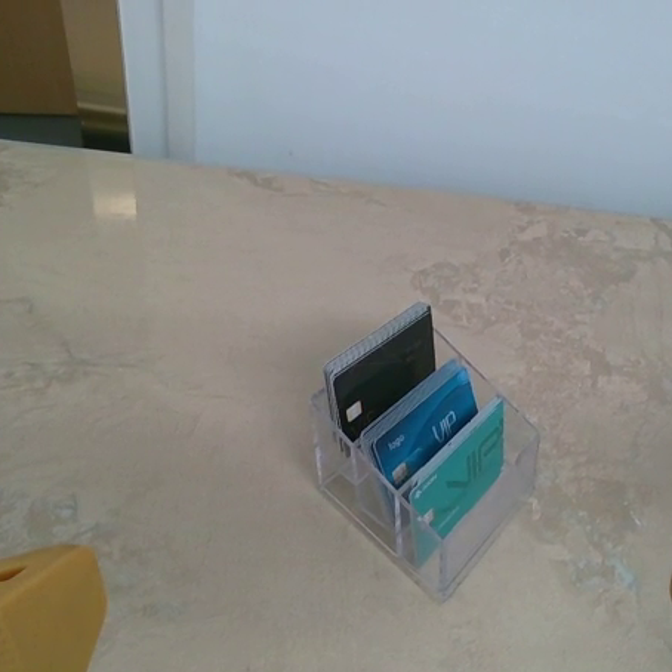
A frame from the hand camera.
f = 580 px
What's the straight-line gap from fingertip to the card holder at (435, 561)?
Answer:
The card holder at (435, 561) is 8.8 in away.
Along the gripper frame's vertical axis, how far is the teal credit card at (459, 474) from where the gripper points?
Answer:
The TCP, moving up or down in the tool frame to center on the teal credit card at (459, 474), needs to go 5.2 in down.
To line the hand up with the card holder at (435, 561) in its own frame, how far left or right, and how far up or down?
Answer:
The sideways and vertical offset from the gripper's axis to the card holder at (435, 561) is 1.2 in right and 6.3 in down.
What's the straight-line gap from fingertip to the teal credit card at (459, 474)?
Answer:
The teal credit card at (459, 474) is 9.4 in away.
